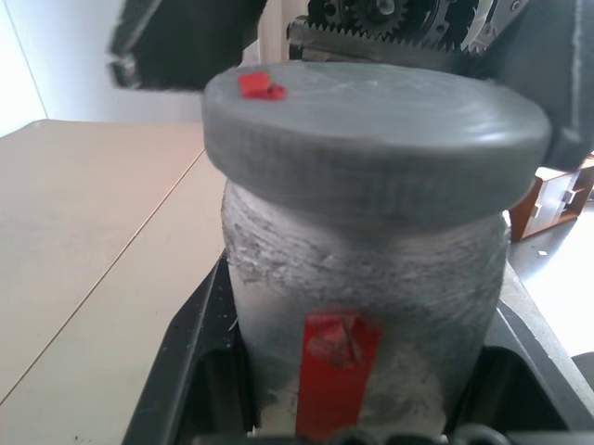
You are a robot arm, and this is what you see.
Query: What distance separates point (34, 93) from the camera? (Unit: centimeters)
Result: 74.2
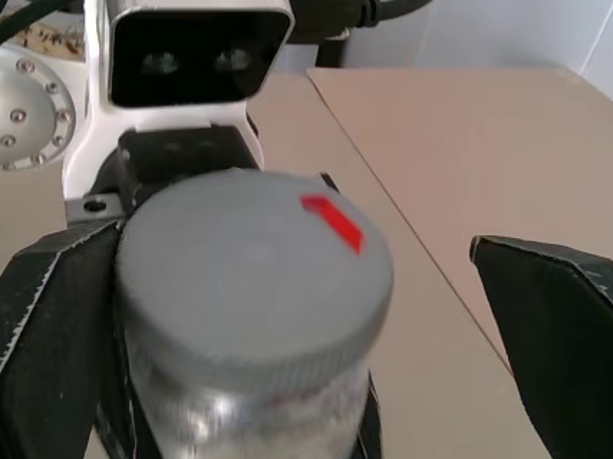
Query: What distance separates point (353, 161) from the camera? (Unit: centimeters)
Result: 53.2
